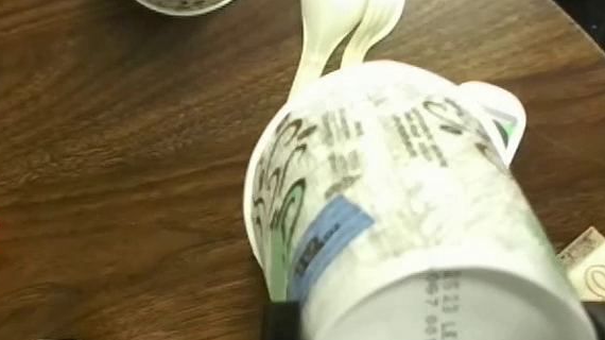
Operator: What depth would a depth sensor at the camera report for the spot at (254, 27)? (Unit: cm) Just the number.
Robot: 40.1
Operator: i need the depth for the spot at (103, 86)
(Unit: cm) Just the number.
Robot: 41.6
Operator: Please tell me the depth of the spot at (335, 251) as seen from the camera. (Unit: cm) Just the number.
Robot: 15.4
